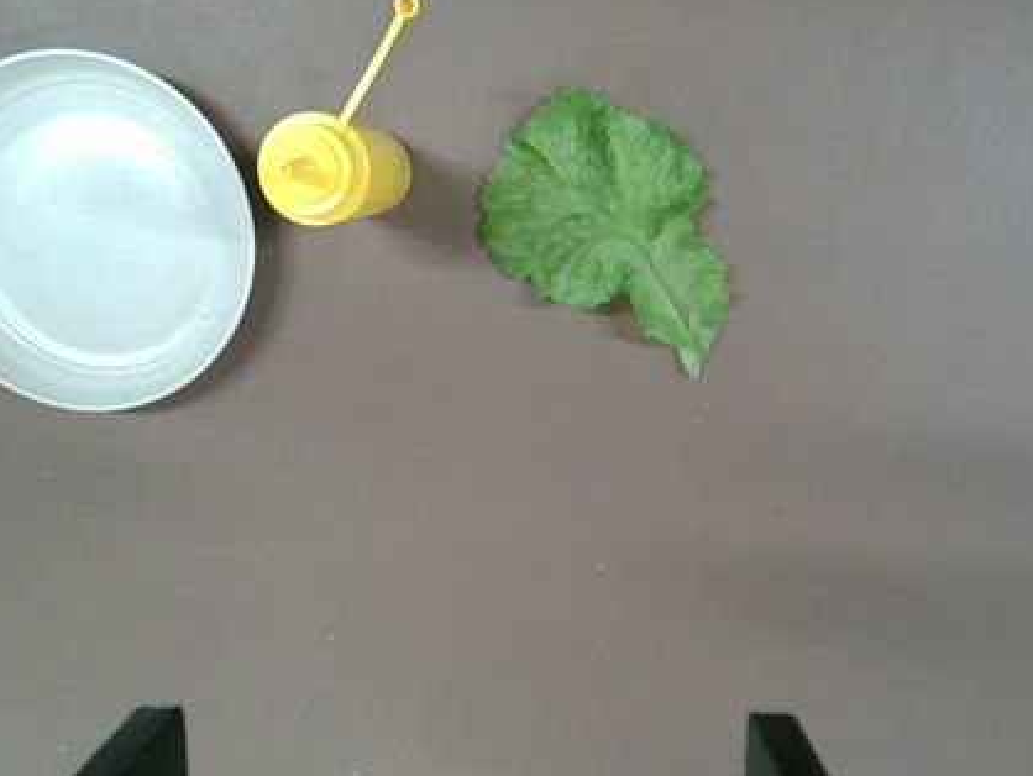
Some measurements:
Input: What's the green lettuce leaf near (594,191)'s width?
A. 7.0 cm
B. 14.1 cm
Output: B.
Input: How much is the distance from the yellow squeeze bottle near (329,171) to the cream-white plate near (77,211)?
A. 46.4 cm
B. 23.4 cm
Output: B.
Input: Which sits in front relative to the camera, the yellow squeeze bottle near (329,171) or the green lettuce leaf near (594,191)?
A. the yellow squeeze bottle
B. the green lettuce leaf
Output: A.
